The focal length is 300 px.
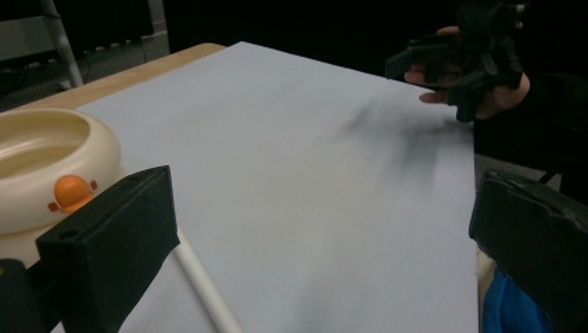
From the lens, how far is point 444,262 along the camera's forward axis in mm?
266

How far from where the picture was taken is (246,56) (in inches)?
24.73

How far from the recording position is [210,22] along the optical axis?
4.781ft

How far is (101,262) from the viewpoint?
0.060 metres

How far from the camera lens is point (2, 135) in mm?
209

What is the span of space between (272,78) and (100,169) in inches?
16.00

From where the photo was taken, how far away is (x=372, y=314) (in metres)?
0.223

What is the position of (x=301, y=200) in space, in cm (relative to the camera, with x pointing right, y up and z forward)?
(0.8, -3.5, 31.1)

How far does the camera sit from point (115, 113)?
405 mm

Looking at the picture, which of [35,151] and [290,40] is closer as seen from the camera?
[35,151]

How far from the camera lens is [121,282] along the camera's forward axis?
0.065 meters

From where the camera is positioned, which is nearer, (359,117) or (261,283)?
(261,283)

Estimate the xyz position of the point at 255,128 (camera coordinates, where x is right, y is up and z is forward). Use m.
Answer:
(-0.052, 0.052, 0.411)

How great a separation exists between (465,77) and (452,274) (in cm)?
20.0

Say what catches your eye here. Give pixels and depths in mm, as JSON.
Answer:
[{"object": "stick", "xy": [201, 287], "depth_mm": 218}, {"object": "holder", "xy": [38, 157], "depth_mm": 221}]

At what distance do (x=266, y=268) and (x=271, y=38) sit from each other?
1.251 m

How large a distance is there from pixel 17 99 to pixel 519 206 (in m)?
2.247

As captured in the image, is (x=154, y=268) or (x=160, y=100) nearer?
(x=154, y=268)
